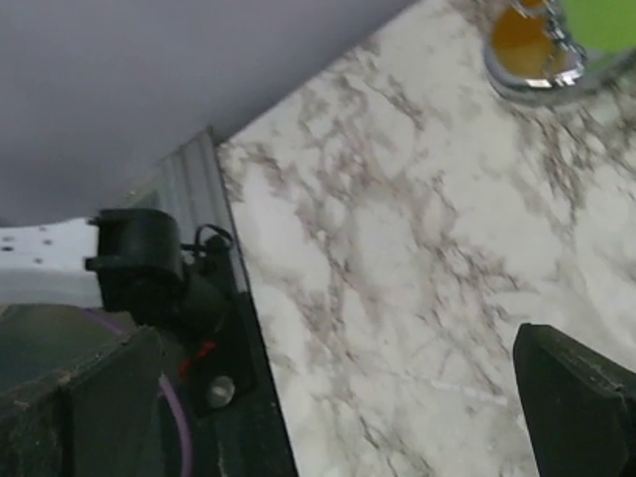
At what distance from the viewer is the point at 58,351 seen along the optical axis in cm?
73.2

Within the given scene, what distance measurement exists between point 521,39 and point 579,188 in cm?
16.8

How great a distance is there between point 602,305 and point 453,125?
0.235m

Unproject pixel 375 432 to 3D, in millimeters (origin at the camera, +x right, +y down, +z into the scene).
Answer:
(44, 148, 460)

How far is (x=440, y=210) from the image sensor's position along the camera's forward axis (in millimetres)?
531

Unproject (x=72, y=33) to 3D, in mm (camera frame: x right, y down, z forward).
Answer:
(-264, -221, 687)

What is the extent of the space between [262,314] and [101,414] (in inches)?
18.69

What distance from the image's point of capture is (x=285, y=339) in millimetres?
557

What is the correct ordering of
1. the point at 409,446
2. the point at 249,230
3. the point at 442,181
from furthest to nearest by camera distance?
the point at 249,230
the point at 442,181
the point at 409,446

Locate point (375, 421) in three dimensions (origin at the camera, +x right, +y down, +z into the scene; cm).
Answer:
(4.5, 14.1, 46.4)

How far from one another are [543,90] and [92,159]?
55.6cm

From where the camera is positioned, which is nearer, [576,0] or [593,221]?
[576,0]

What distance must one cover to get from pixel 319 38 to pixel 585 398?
2.320ft

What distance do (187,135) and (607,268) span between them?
21.94 inches

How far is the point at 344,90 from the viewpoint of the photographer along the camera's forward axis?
0.693m

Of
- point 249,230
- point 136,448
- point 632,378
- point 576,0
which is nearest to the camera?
point 632,378

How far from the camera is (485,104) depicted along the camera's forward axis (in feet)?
1.853

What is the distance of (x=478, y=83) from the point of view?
58.4cm

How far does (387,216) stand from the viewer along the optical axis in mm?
562

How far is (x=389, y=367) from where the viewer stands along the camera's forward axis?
18.95 inches

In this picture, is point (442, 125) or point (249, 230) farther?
point (249, 230)

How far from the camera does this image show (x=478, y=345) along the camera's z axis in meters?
0.448

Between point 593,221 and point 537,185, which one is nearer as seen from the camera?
point 593,221
